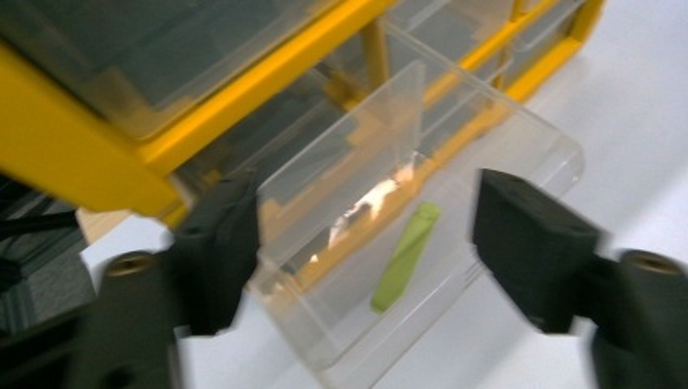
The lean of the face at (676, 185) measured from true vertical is 90°.
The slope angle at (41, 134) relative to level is 83°.
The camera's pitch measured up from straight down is 29°.
